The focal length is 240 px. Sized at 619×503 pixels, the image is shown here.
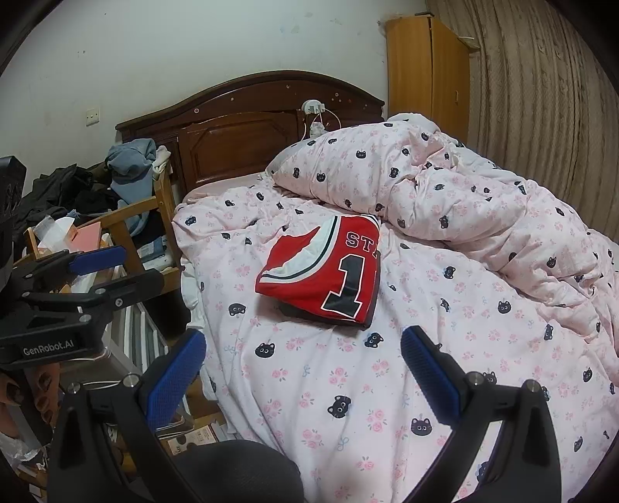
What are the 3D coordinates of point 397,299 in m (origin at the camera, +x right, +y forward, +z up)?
(0.176, 0.426, -0.072)

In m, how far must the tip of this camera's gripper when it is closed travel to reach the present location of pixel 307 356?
0.226

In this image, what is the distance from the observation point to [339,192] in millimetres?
708

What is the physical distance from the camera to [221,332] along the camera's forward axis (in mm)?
363

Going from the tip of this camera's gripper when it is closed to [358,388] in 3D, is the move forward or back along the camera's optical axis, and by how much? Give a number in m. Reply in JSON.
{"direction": "forward", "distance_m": 0.159}

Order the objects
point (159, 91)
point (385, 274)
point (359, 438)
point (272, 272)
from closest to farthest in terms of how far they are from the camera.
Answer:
point (359, 438) → point (272, 272) → point (385, 274) → point (159, 91)

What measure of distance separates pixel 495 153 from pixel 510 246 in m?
1.741

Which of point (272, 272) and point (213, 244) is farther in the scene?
point (213, 244)

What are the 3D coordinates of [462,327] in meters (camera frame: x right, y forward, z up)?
(0.288, 0.358, -0.122)

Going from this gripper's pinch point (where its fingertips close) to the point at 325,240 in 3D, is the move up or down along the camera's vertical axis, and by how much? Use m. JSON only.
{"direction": "up", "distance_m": 0.073}

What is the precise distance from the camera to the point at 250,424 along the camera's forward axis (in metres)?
0.270

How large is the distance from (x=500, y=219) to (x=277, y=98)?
1.202 m

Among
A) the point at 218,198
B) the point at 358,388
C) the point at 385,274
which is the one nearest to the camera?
the point at 358,388

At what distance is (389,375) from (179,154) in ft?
4.160

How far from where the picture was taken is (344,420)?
0.253m

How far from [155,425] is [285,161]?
0.832 metres

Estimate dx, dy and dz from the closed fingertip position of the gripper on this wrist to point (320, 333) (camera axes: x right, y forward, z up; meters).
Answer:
(0.023, 0.239, -0.078)

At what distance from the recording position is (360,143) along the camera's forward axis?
0.663 meters

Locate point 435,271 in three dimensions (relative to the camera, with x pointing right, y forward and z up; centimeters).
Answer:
(30.2, 49.4, -2.3)

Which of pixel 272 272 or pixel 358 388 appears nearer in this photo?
pixel 358 388

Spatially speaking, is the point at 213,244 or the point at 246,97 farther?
the point at 246,97

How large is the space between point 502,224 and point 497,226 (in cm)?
1.3

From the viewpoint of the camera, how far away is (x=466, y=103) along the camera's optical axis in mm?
1224

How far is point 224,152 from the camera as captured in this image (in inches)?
43.23

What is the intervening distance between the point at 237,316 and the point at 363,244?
0.257 metres

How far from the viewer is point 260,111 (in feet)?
3.538

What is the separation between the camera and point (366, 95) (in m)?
1.261
